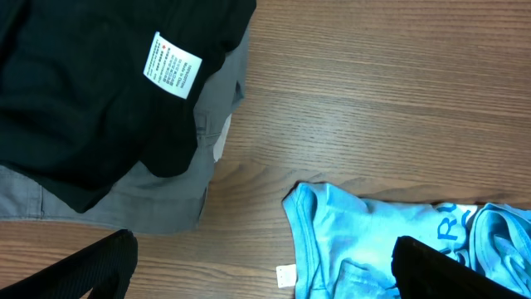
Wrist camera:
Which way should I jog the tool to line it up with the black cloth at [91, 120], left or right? left
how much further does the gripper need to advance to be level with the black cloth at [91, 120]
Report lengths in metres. approx. 0.089 m
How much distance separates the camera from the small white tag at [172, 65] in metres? approx. 0.151 m
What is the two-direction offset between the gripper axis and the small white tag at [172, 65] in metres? 0.052 m left and 0.048 m up
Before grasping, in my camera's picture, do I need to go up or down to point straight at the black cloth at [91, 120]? up
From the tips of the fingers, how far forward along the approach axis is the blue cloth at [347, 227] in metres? approx. 0.169 m
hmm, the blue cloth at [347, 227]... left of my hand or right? right
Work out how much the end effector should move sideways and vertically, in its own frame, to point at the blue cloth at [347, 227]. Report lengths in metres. 0.094 m right and 0.145 m down
